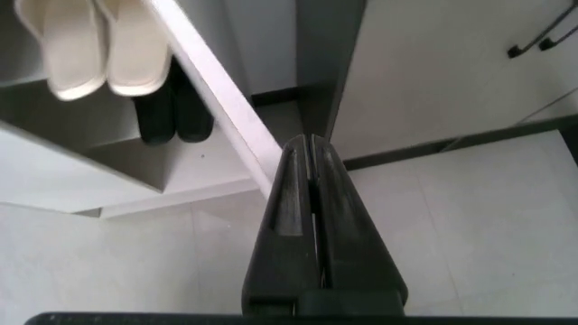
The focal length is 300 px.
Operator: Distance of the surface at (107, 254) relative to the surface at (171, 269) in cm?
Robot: 23.5
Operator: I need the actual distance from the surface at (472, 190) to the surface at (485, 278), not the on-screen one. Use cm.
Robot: 29.1
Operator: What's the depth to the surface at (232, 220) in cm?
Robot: 102.6
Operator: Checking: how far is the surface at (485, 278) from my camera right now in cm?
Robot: 95.4
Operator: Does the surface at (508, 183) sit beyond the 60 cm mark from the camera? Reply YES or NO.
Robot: YES
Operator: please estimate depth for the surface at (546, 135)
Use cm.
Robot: 106.6
